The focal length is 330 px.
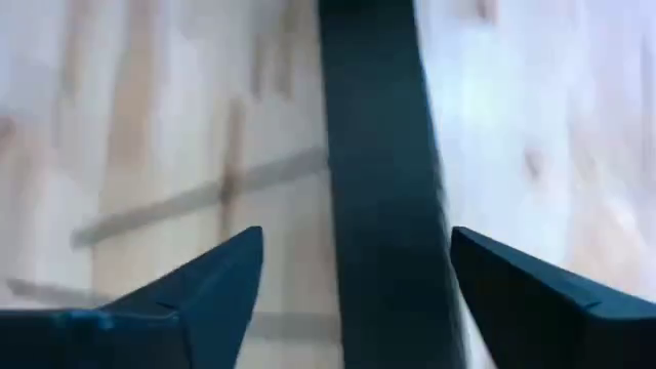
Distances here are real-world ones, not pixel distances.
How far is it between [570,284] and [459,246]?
33 millimetres

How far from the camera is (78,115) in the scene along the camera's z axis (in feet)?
0.781

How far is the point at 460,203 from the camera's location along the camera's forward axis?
20.7 centimetres

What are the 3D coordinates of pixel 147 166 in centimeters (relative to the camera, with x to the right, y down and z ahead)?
(-12.7, -1.3, 23.0)

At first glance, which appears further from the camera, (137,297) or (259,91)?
(259,91)

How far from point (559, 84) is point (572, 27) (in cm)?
3.8

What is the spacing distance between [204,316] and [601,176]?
23.5cm

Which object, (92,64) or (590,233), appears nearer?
(590,233)

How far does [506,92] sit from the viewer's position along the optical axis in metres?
0.208

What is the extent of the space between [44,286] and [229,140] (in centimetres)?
16.8

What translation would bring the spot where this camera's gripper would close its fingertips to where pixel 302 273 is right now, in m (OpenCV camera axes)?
(-0.027, 0.038, 0.105)

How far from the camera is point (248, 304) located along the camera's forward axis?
91 mm

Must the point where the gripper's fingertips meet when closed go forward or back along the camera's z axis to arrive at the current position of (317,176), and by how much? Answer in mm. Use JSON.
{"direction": "forward", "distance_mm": 108}

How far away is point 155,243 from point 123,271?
3.0cm

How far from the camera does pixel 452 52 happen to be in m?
0.213

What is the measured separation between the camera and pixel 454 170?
20.8 cm

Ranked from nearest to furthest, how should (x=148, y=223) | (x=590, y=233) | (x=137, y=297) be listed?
(x=137, y=297), (x=590, y=233), (x=148, y=223)

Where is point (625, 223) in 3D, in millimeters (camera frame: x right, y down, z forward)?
(178, 23, 196)

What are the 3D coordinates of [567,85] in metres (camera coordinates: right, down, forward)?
(0.148, -0.062, 0.204)

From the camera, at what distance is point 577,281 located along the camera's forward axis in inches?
2.69

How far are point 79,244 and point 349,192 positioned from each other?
7.65 inches

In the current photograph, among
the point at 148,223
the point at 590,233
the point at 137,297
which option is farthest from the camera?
the point at 148,223

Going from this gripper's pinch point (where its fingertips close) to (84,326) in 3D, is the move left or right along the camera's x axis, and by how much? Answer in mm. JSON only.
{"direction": "left", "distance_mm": 38}

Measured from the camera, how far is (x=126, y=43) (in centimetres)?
23.8

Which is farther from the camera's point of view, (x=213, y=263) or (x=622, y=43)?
(x=622, y=43)

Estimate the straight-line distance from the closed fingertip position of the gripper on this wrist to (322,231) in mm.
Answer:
107

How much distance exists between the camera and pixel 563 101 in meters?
0.204
